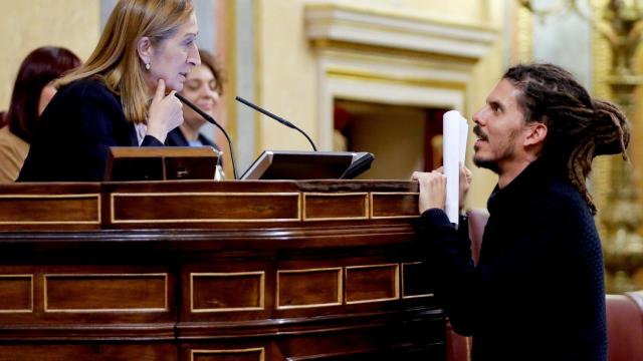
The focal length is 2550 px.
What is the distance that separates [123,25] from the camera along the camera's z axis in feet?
19.9

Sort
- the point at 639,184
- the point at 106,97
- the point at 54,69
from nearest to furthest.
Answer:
the point at 106,97, the point at 54,69, the point at 639,184

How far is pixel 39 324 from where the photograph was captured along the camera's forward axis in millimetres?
4961

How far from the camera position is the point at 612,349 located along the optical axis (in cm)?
671

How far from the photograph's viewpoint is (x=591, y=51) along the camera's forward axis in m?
17.7

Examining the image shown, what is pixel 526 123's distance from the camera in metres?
5.87

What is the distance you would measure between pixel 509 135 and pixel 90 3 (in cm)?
501

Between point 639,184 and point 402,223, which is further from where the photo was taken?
point 639,184

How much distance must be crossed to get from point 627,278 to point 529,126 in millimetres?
9683

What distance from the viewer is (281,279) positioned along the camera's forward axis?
5.04 meters

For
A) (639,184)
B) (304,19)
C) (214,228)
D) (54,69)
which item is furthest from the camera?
(639,184)

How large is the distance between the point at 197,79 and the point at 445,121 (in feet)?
13.7

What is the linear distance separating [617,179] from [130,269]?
10776 mm

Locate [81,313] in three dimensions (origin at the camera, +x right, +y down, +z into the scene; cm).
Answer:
(-47, 26, 495)

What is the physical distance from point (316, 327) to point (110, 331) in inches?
18.1

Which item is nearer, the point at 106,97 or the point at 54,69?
the point at 106,97

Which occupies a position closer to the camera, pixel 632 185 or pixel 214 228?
pixel 214 228

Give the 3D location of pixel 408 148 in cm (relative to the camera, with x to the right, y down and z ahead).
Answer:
(58, -21, 1697)

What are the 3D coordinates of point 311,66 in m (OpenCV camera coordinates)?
(-0.05, -0.64, 14.37)

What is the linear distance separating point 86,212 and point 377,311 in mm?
792

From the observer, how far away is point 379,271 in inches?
215

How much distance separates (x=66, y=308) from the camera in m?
4.96

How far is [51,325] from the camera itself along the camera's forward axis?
4.95 meters
